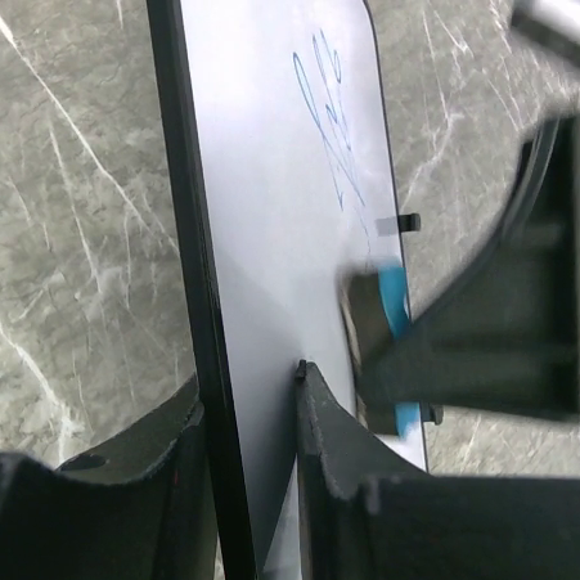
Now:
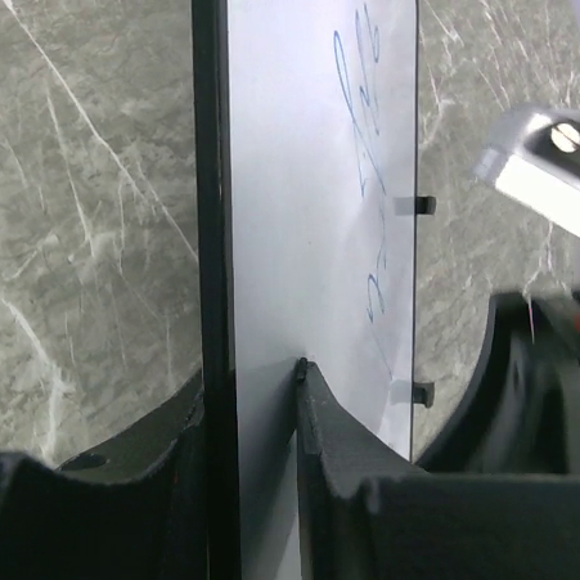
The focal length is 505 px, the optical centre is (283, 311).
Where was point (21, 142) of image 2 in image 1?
[24, 179]
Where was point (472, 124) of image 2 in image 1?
[482, 137]
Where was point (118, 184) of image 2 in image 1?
[124, 217]
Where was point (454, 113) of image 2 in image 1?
[464, 127]
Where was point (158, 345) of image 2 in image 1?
[167, 379]
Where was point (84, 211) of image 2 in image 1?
[89, 247]
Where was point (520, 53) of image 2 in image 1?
[530, 61]
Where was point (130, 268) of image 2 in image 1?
[137, 302]
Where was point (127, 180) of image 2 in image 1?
[133, 213]
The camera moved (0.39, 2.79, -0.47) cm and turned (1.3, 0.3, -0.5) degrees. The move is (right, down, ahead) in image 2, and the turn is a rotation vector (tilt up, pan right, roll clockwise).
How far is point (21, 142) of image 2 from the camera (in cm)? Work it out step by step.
Match in image 1: (24, 179)
Lens distortion: small
Corrected for the turn = (24, 179) rotated by (-1.3, -0.3, 0.5) degrees = (23, 189)
Disparity in y = 189 - 142 = 47 px
Pixels from centre = 189 - 311 = -122 px
Depth = (focal length · move down - pixels from centre · move ahead) / disparity = (505 · 2.79 - (-122) · (-0.47)) / 47 = (1408.95 - 57.34) / 47 = 1351.61 / 47 = 28.8 cm
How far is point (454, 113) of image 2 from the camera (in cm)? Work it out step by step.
Match in image 1: (464, 127)
Lens distortion: small
Corrected for the turn = (464, 127) rotated by (-1.3, -0.3, 0.5) degrees = (461, 142)
Disparity in y = 142 - 113 = 29 px
Pixels from centre = 142 - 311 = -169 px
Depth = (focal length · move down - pixels from centre · move ahead) / disparity = (505 · 2.79 - (-169) · (-0.47)) / 29 = (1408.95 - 79.43) / 29 = 1329.52 / 29 = 45.8 cm
